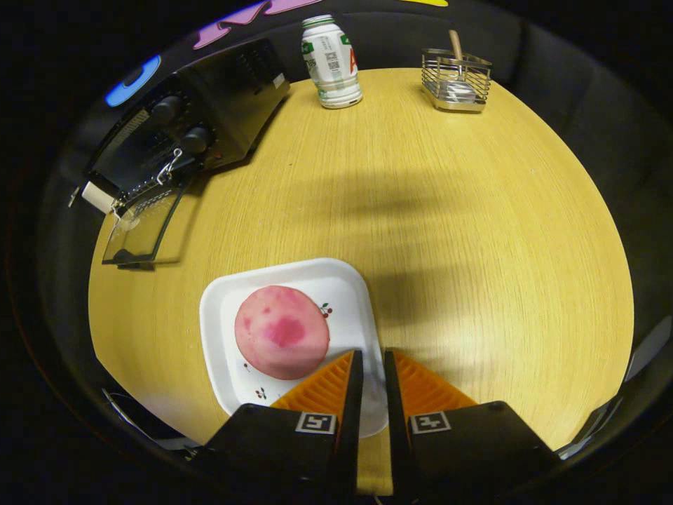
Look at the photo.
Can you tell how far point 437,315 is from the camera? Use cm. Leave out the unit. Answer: 14.7
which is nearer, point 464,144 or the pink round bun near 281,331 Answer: pink round bun near 281,331
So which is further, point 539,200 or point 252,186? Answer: point 252,186
